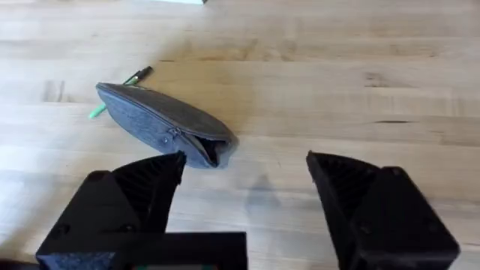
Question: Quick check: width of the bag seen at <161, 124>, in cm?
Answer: 8.8cm

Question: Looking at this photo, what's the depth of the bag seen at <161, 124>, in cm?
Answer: 40.4cm

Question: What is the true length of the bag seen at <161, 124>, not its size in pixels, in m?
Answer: 0.226m

